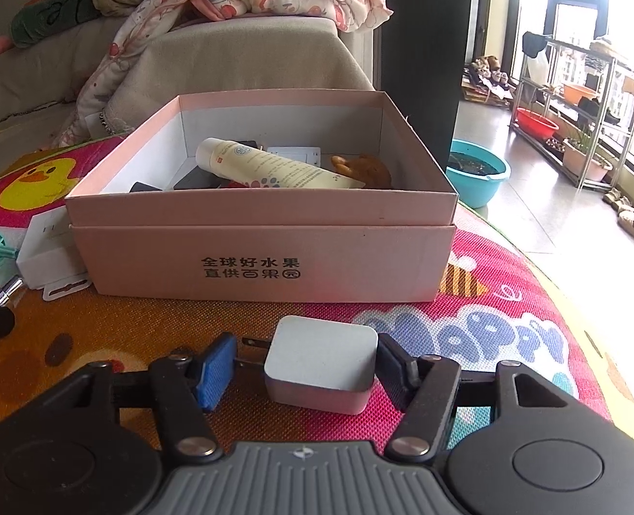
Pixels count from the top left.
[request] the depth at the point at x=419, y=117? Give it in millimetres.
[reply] 960
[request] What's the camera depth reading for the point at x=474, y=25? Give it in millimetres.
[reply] 2693
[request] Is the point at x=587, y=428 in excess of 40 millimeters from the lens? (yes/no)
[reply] yes
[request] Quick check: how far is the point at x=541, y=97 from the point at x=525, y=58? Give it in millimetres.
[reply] 368
